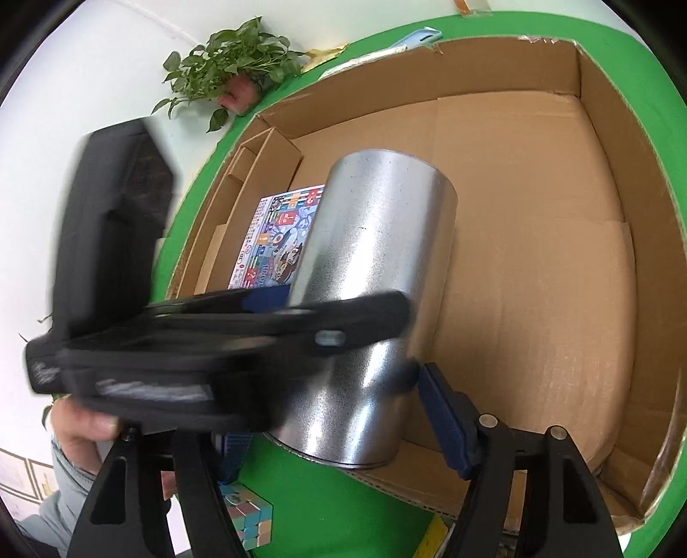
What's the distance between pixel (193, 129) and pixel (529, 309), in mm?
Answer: Roughly 1242 millimeters
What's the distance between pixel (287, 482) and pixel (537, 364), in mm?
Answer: Roughly 238 millimeters
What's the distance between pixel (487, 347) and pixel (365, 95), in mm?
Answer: Roughly 354 millimeters
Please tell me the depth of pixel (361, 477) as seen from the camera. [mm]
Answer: Roughly 121 millimeters
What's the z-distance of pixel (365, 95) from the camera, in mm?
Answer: Roughly 300 millimeters
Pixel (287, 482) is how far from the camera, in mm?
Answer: Roughly 202 millimeters
